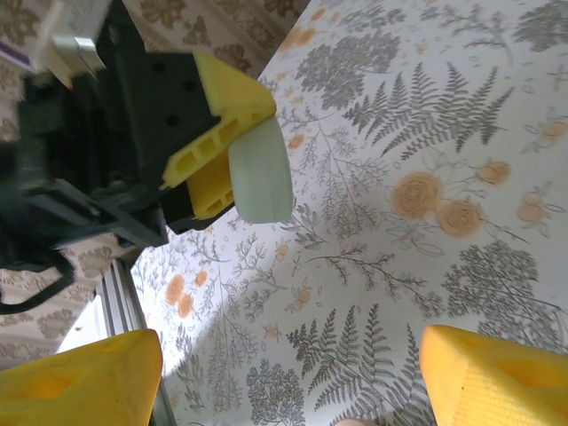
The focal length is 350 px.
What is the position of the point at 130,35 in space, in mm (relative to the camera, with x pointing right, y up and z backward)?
(-89, 101, -195)

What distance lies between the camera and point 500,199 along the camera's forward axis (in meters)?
0.234

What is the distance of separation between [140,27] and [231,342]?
1.508 feet

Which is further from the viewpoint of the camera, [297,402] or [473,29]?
[473,29]

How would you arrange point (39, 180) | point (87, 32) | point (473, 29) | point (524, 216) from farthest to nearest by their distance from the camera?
point (473, 29)
point (524, 216)
point (87, 32)
point (39, 180)

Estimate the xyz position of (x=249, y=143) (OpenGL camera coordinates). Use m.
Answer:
(-0.016, 0.031, -0.155)

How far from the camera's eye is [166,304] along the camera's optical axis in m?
0.457

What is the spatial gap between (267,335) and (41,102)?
257 mm

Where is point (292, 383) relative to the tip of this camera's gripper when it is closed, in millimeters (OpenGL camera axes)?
(4, -105, -190)

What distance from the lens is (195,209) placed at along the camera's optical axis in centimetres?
18.8

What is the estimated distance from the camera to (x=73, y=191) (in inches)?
4.95

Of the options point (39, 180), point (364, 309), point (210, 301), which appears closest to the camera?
point (39, 180)

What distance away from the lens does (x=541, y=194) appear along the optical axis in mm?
218

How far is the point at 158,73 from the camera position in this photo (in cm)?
14.4

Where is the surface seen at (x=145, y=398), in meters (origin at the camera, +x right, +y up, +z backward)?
(-0.035, -0.046, -0.084)

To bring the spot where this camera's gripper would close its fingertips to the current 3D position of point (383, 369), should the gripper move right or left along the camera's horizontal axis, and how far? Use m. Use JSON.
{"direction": "right", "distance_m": 0.067}

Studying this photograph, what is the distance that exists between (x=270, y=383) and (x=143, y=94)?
0.255 metres

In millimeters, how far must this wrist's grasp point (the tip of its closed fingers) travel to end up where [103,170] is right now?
100

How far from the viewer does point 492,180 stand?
242mm

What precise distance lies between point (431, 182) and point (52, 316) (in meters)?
0.671

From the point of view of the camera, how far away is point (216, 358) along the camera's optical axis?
35.4cm

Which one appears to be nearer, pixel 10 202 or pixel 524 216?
pixel 10 202

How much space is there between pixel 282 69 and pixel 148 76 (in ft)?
1.286

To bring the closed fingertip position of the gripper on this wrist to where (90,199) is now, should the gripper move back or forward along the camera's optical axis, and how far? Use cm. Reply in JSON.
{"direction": "forward", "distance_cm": 3.9}

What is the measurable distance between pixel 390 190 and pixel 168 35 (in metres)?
0.436

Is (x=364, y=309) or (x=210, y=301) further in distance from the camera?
(x=210, y=301)

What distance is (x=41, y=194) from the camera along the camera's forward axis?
0.119m
